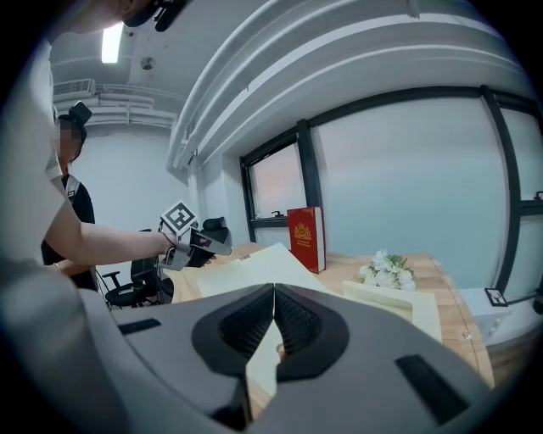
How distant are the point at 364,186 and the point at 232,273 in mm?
997

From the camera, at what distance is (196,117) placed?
1640 millimetres

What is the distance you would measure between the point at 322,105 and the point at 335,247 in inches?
45.59

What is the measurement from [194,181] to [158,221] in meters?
0.863

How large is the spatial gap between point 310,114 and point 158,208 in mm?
2333

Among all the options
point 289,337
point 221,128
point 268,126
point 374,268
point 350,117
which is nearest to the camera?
point 289,337

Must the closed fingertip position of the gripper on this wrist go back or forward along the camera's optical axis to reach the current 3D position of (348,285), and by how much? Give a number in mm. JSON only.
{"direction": "forward", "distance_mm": 189}

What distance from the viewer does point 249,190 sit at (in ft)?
5.153

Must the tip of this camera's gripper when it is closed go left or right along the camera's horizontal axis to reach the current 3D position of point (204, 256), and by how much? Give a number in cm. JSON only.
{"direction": "left", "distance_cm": 17.8}

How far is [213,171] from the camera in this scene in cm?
157.8

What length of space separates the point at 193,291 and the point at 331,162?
121.5 centimetres

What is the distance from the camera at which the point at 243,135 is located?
1100 mm

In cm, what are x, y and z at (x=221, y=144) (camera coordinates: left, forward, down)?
(65.3, 141.7, -94.0)

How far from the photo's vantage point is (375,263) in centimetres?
33.0

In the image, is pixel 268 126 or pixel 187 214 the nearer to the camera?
pixel 187 214

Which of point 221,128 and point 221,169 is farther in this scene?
point 221,169

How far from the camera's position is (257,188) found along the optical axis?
1525 millimetres

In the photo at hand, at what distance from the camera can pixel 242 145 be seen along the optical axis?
1.269 m

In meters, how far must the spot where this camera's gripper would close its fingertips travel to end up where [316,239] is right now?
0.399

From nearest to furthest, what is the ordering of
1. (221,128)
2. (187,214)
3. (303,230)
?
(187,214) → (303,230) → (221,128)

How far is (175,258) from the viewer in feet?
0.810

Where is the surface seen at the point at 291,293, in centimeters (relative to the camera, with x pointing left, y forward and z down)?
(-1.4, 8.7, 5.5)

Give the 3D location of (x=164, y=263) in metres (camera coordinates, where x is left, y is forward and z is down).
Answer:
(0.251, 0.236, 0.102)

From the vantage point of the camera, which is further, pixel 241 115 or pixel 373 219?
pixel 241 115

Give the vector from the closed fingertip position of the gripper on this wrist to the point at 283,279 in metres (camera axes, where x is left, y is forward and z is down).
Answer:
(-0.039, 0.245, 0.122)

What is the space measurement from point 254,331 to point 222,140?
1.771 meters

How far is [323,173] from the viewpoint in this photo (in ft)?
3.296
